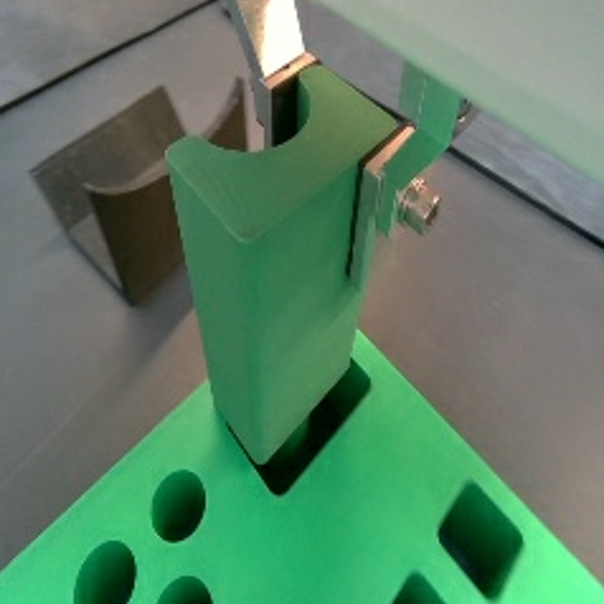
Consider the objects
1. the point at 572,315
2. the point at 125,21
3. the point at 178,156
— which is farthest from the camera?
the point at 125,21

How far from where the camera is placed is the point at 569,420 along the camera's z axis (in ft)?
0.785

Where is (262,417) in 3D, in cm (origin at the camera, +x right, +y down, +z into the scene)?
(-1.4, 3.2, 14.5)

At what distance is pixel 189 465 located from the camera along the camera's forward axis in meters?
0.164

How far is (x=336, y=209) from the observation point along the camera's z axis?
0.382ft

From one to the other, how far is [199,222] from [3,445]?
191mm

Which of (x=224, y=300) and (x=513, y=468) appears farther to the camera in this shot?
(x=513, y=468)

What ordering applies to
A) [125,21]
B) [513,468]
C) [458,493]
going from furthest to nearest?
[125,21] > [513,468] > [458,493]

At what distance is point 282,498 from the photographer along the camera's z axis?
15.9 centimetres

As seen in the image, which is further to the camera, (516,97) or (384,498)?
(384,498)

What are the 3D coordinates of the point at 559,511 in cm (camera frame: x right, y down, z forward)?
(13.9, 8.5, 21.2)

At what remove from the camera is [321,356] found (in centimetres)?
15.8

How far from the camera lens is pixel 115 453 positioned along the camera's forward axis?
21.9cm

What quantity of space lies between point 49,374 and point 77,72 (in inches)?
11.44

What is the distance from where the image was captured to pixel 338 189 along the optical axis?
0.366 ft

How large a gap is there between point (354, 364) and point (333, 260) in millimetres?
75

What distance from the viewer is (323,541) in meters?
0.151

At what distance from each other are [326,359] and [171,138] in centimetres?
25.0

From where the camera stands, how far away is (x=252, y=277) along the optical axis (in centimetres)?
10.2

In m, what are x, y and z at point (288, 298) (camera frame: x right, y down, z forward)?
(-0.004, -0.001, 0.119)

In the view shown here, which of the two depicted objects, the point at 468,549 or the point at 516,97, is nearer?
the point at 516,97

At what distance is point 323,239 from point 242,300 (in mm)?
29

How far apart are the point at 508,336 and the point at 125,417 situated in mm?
248
